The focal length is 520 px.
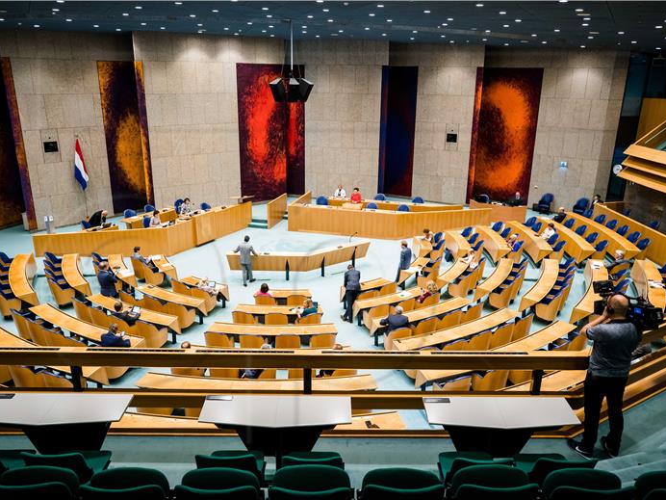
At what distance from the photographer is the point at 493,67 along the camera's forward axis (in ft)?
67.8

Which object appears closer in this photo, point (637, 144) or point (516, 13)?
point (516, 13)

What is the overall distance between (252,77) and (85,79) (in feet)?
19.0

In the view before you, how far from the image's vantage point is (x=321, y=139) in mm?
21333

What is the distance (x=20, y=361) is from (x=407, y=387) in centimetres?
585

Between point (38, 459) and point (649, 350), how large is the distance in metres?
6.18

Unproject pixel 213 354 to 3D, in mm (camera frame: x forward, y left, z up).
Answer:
(3903, 894, -776)

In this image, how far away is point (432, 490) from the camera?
2.98 metres

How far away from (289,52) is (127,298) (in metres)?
13.4

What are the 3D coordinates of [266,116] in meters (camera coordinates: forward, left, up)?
(20.63, 2.64, 5.28)

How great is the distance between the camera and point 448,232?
626 inches

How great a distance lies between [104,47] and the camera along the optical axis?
17.2 metres

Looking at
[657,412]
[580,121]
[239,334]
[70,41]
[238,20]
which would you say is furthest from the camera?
[580,121]

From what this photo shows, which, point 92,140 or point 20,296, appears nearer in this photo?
point 20,296

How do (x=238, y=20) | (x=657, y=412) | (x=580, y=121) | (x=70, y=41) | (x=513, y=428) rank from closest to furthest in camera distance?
(x=513, y=428) < (x=657, y=412) < (x=238, y=20) < (x=70, y=41) < (x=580, y=121)

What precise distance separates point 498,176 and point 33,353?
66.6ft

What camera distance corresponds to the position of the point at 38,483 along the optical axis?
126 inches

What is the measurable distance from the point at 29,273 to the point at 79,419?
10353 mm

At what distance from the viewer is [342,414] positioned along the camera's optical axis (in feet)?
12.1

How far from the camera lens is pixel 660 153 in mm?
16030

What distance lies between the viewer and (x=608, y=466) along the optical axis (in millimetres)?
3957

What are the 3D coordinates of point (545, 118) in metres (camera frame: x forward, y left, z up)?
(20.25, -8.27, 5.14)

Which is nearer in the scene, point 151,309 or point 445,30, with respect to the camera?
point 151,309
